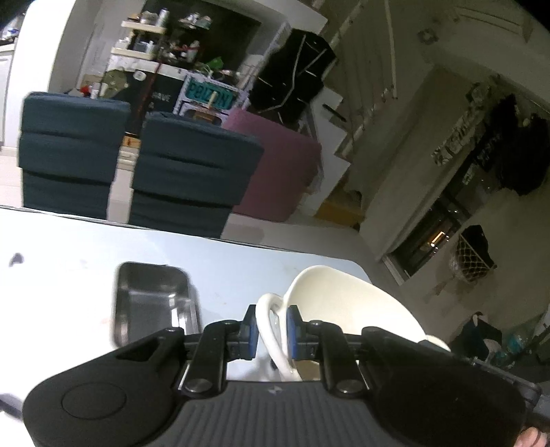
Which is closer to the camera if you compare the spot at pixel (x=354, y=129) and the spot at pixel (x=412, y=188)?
the spot at pixel (x=354, y=129)
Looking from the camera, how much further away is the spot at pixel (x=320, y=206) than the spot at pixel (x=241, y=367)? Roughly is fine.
approximately 7 ft
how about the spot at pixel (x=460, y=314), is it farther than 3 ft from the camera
yes
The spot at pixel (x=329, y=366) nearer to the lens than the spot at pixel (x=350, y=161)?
yes
